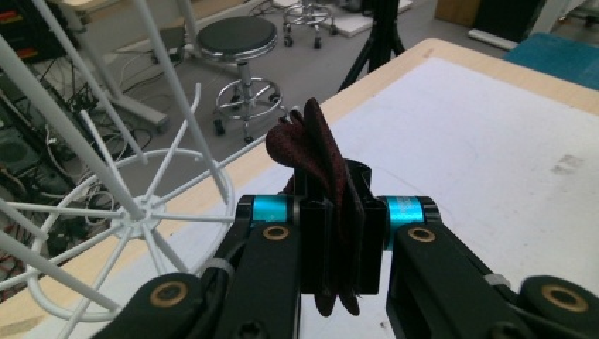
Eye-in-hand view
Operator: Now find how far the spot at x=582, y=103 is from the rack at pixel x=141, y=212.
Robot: Roughly 27.3in.
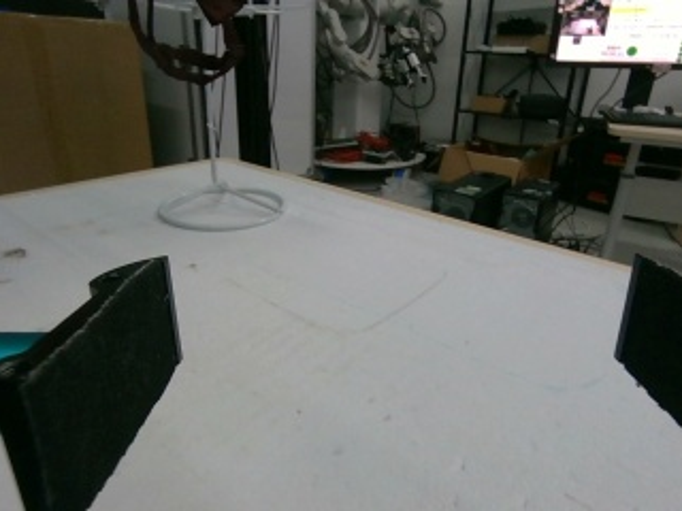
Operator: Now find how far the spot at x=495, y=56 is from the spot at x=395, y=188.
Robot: Roughly 42.8in.
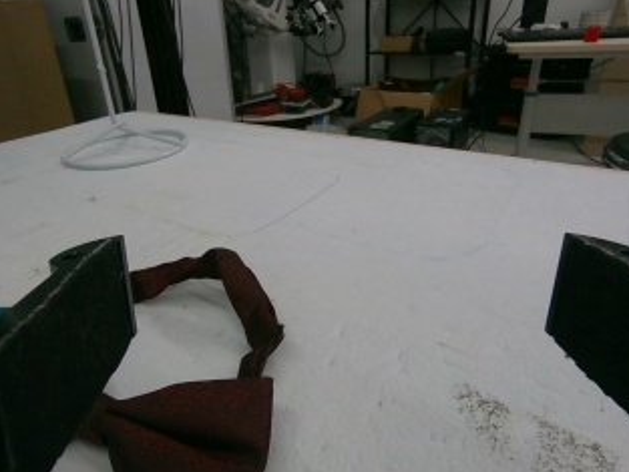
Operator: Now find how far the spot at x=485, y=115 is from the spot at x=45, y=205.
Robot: Roughly 105.5in.
